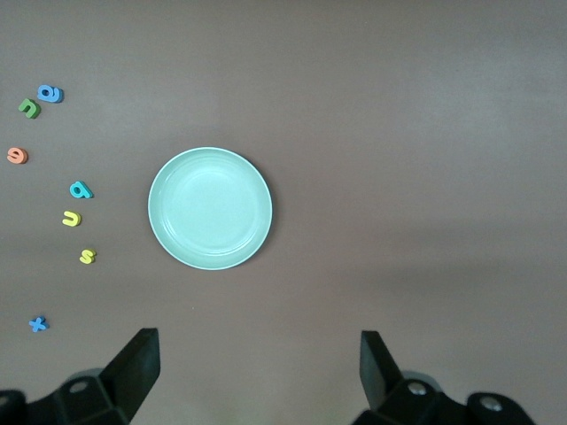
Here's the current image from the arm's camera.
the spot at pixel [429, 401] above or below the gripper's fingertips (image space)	below
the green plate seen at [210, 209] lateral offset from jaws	11.0cm left
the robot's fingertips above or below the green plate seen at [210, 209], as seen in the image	below
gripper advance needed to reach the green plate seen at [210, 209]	40.9cm
